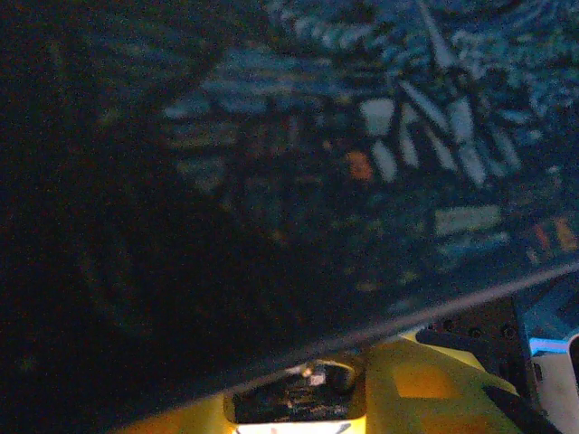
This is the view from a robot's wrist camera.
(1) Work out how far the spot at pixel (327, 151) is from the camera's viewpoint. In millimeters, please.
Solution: 62 mm
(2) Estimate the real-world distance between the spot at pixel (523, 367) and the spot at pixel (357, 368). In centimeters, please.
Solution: 12.2 cm
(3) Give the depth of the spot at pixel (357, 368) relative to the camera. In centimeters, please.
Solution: 6.9 cm
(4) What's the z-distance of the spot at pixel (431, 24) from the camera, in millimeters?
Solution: 66 mm
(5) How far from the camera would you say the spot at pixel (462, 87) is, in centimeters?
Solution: 6.8 cm
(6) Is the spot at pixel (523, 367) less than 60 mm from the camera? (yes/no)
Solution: No
